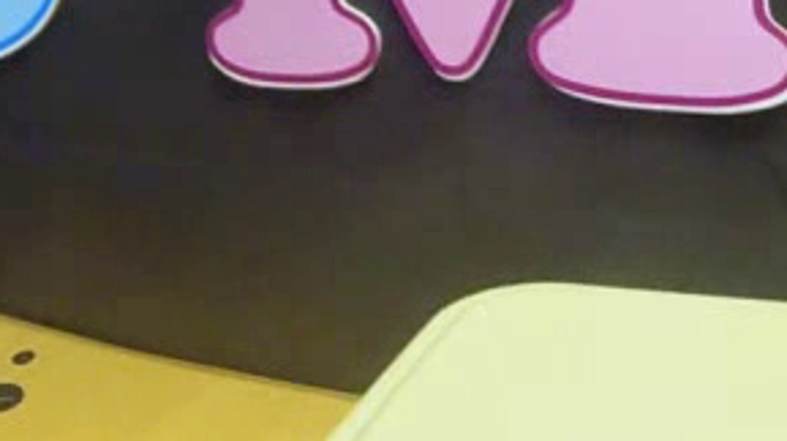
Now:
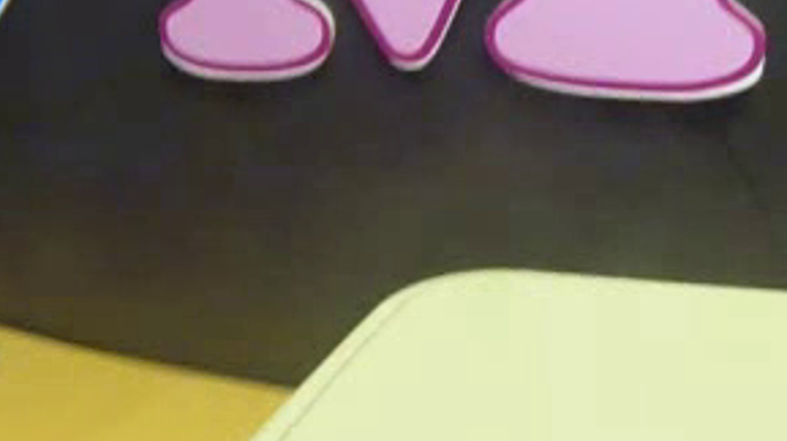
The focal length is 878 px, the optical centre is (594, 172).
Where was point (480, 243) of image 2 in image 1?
[526, 253]
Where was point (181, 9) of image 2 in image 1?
[227, 20]
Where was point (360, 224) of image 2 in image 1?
[407, 232]
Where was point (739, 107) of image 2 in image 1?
[777, 121]
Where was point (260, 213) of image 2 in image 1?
[304, 219]
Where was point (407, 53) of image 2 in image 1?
[452, 65]
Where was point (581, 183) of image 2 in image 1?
[621, 193]
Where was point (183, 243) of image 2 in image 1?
[228, 247]
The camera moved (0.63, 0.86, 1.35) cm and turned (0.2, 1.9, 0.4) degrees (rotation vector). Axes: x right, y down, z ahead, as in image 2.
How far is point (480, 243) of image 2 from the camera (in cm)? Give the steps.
Match in image 1: (526, 253)
Lens distortion: too large to triangulate
Depth ≈ 53.3 cm
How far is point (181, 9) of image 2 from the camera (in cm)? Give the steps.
Match in image 1: (227, 20)
Lens distortion: too large to triangulate
Depth ≈ 47.2 cm
